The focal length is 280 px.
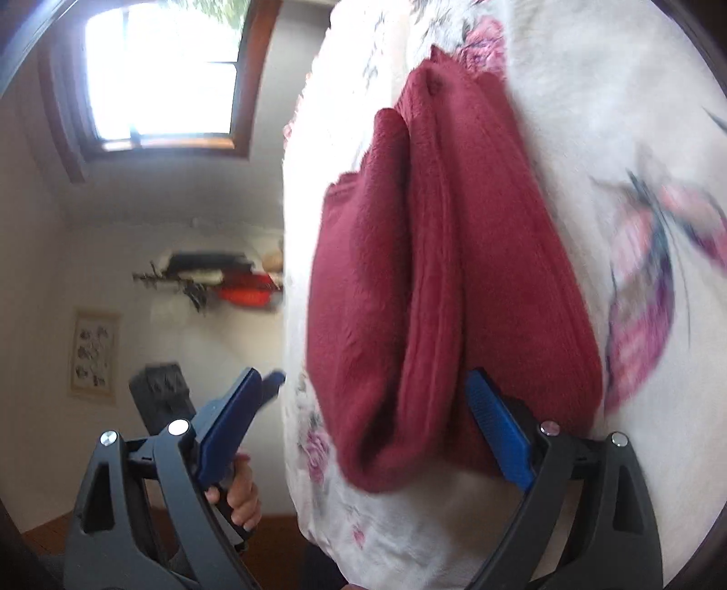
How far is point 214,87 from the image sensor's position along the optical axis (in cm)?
135.5

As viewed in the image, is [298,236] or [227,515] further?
[298,236]

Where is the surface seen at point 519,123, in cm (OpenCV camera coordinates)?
(7.1, -8.0, 9.5)

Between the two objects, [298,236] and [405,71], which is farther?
[298,236]

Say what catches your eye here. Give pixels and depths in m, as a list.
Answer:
- red garment (445, 282): 0.115 m

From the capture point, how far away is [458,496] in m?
0.124

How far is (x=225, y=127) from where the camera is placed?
5.658 ft

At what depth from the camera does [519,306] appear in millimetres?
94

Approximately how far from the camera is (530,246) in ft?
0.295

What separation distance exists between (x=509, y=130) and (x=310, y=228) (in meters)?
0.616

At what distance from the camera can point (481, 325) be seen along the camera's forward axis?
0.108 m

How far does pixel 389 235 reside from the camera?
0.443 ft

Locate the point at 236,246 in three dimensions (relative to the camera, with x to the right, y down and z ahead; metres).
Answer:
(-1.286, -0.513, 2.565)

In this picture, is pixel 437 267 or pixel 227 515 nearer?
pixel 437 267

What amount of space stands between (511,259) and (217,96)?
7.497 ft

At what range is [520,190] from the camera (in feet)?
0.306

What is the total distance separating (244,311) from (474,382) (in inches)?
103.15

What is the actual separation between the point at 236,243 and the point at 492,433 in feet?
9.481
